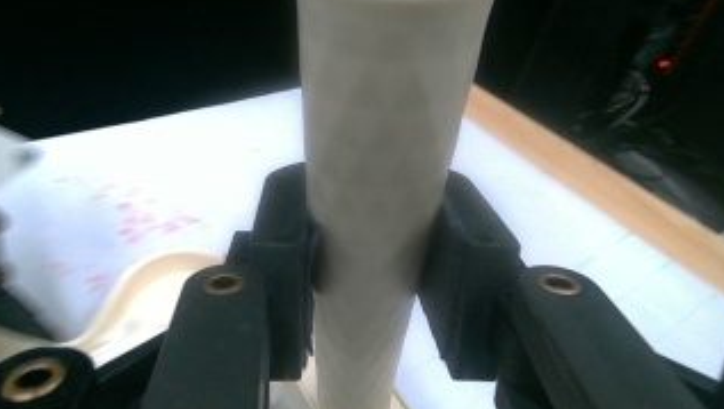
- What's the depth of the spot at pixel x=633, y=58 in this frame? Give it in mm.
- 1632 mm
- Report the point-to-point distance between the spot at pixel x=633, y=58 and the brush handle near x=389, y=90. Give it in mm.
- 1843 mm
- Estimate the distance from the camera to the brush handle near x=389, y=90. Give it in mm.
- 65 mm
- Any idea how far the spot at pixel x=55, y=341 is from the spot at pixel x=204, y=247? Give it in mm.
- 95 mm
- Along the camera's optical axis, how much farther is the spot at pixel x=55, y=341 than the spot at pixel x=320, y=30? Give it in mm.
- 150 mm
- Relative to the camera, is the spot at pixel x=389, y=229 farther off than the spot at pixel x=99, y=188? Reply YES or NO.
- NO
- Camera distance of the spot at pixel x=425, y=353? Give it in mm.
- 264 mm
